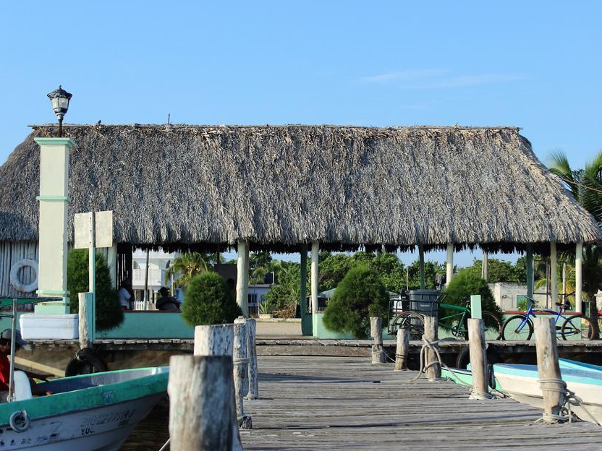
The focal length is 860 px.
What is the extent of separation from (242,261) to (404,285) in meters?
32.1

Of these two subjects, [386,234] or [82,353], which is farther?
[386,234]

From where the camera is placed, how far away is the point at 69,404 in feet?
29.3

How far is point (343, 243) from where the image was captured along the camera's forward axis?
20.1m

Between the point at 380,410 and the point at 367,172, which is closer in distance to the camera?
the point at 380,410

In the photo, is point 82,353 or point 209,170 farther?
point 209,170

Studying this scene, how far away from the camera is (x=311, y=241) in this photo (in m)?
19.3

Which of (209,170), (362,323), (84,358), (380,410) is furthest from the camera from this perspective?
(209,170)

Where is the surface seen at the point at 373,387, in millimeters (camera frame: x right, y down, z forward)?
(931, 2081, 10988)

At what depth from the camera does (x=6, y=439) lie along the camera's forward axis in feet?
28.1

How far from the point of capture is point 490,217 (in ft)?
65.0

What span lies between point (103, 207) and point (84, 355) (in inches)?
267

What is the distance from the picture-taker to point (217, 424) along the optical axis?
383 centimetres

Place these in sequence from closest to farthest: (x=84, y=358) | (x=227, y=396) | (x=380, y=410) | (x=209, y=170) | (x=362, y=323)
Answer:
1. (x=227, y=396)
2. (x=380, y=410)
3. (x=84, y=358)
4. (x=362, y=323)
5. (x=209, y=170)

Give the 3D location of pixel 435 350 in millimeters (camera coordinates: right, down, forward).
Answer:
(1894, 1771, 12099)

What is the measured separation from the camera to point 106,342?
47.8 ft

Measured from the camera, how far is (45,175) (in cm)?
1561

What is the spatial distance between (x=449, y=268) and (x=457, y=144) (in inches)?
152

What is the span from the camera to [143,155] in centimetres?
2120

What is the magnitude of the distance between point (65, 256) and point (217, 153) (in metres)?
6.77

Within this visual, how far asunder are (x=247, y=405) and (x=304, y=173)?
38.9 ft

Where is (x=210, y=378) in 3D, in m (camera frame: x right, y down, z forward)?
(-0.40, 0.68, 3.81)

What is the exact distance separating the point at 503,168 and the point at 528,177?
676 millimetres
